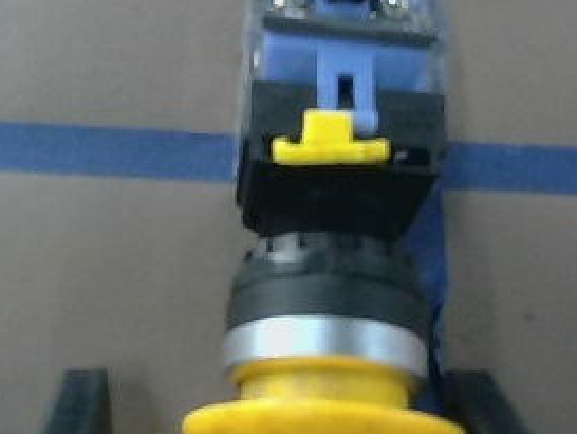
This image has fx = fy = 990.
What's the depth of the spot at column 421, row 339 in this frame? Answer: The depth is 139mm.
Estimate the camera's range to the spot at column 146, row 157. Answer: The spot at column 146, row 157 sits about 175mm away.
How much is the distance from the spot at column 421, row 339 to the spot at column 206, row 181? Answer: Around 54mm.
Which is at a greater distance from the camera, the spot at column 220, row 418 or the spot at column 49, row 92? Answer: the spot at column 49, row 92
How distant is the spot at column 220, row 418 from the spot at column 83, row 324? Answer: I'd say 41mm.
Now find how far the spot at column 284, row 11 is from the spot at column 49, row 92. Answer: About 53mm, straight-line.
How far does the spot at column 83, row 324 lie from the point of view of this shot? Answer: 161mm or so.
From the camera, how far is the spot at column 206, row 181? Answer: It's 174mm away.
